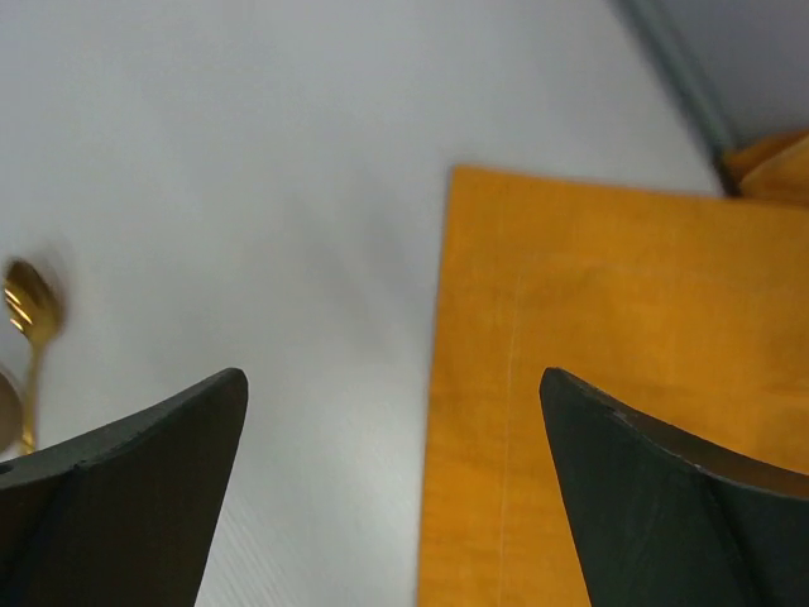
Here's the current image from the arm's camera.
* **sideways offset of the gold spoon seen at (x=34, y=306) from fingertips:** Left: 8 inches.
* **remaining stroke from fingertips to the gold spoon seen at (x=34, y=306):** 4 inches.
